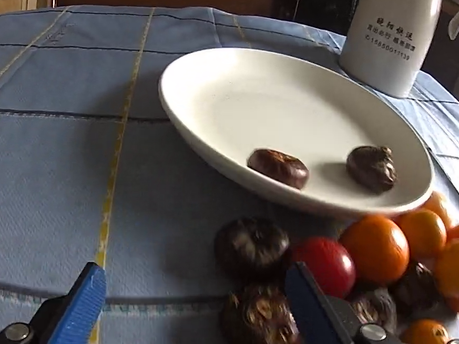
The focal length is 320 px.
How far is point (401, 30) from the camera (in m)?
0.37
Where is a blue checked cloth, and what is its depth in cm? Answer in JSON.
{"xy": [4, 184], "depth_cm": 19.8}
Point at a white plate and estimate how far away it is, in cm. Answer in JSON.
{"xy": [232, 101], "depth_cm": 30.6}
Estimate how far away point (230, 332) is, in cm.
14.1
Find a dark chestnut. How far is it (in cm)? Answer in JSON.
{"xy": [282, 167], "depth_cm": 19.2}
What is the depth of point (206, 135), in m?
0.25
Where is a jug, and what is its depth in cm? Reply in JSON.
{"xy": [396, 15], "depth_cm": 36.0}
